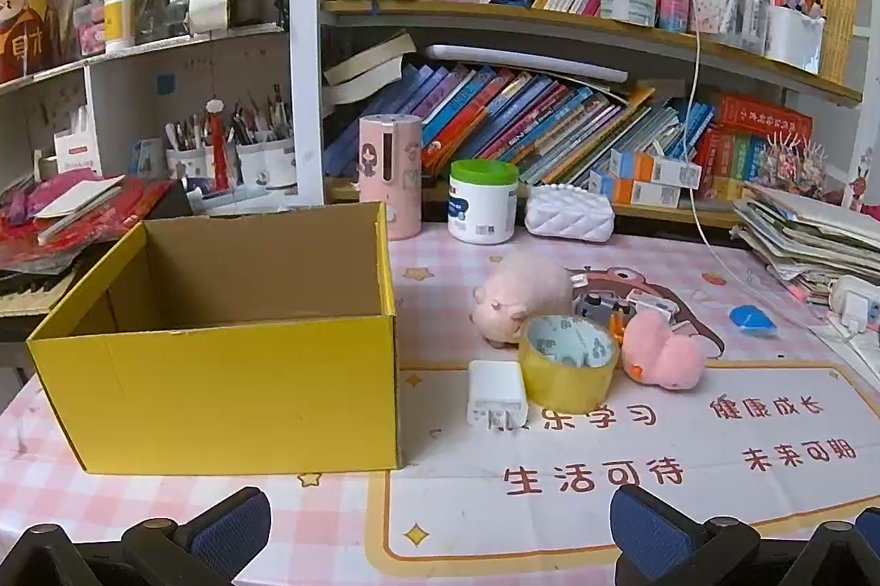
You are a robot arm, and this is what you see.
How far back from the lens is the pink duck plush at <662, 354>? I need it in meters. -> 0.410
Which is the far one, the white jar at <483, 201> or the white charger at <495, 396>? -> white jar
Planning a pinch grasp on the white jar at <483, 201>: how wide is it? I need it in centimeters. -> 9.0
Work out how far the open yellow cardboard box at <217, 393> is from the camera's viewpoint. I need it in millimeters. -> 294
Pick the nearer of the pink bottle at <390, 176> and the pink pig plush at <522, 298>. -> pink pig plush
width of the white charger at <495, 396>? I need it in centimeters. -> 4.2
